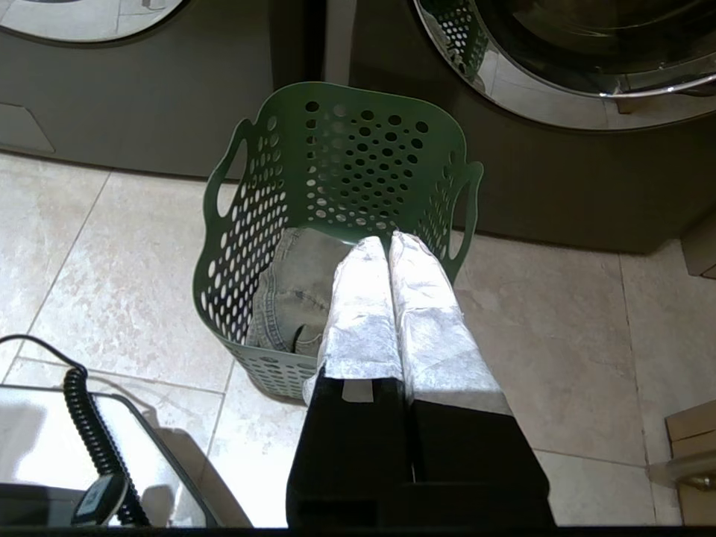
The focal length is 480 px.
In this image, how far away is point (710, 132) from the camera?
2.122ft

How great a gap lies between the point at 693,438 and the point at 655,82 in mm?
516

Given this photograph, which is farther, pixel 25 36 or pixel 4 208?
pixel 4 208

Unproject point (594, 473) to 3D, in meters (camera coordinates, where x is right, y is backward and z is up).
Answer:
(0.358, -0.729, -0.310)

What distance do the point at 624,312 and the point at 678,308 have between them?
0.109 metres

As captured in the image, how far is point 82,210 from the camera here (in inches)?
33.97

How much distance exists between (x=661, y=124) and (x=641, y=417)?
45.8 cm

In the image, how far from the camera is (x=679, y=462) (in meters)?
0.647

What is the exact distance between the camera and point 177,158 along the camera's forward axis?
860 mm

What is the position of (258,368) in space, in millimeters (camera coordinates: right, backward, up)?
(-120, -571, -119)

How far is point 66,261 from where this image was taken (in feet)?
2.655

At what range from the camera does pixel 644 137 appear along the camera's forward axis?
0.667m

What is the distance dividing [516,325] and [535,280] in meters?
0.103

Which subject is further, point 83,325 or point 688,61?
point 83,325

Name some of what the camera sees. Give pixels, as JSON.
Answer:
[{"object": "coiled black cable", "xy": [91, 425]}]

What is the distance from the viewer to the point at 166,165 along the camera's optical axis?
87.7cm

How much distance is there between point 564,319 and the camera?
2.796ft
